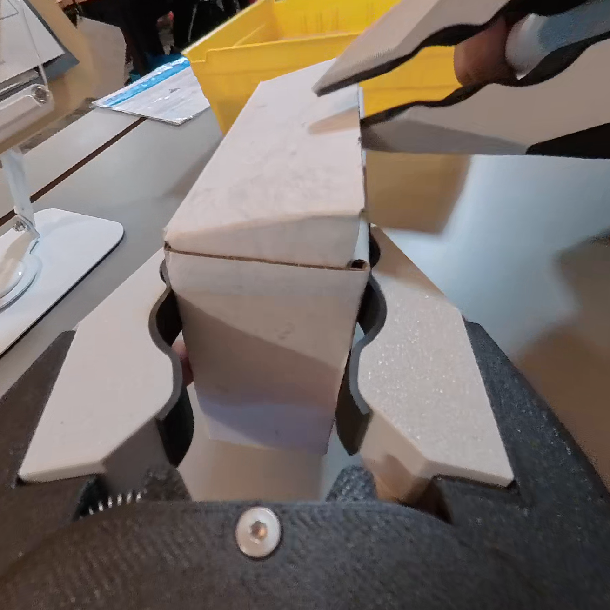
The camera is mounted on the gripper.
Estimate how far from the lens the white mailer box @ [278, 178] is.
1. 17 centimetres
2. 10 centimetres
Answer: 2
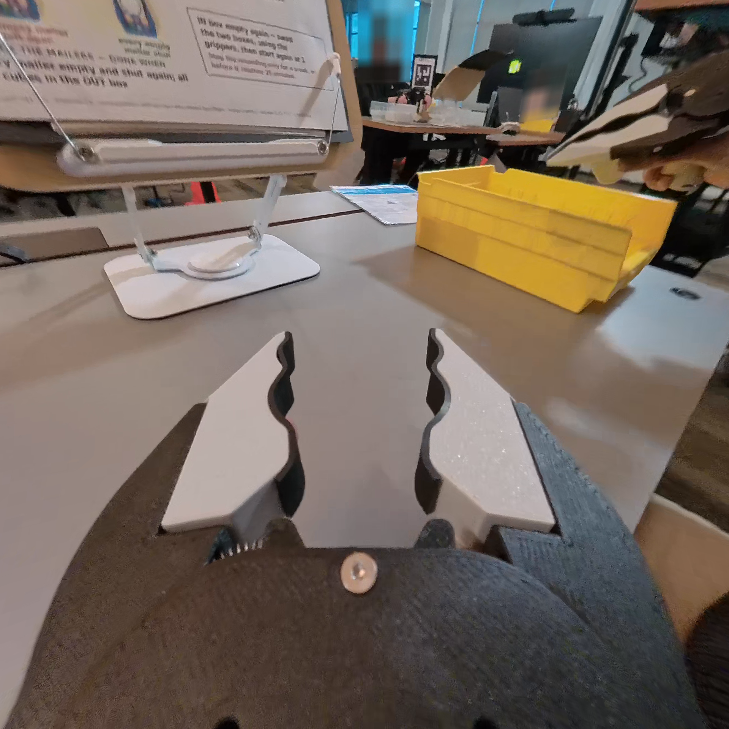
Estimate how far from the lens the white document stand @ [213, 272] is.
1. 37 centimetres
2. 21 centimetres
3. 12 centimetres
4. 65 centimetres
Answer: 1
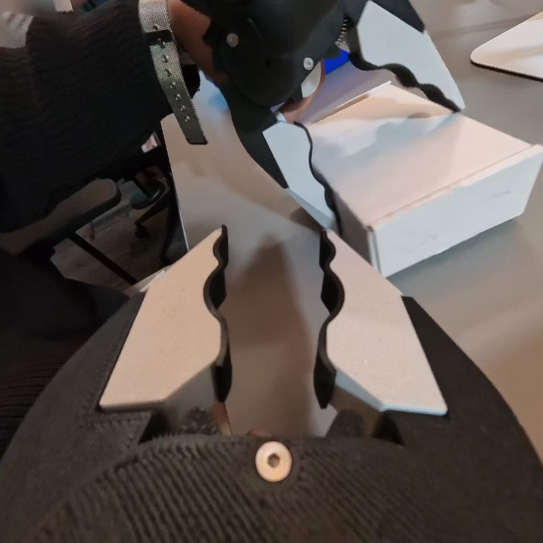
Estimate how far from the lens the office chair @ [94, 209] is.
1. 21 centimetres
2. 39 centimetres
3. 12 centimetres
4. 6 centimetres
Answer: 2
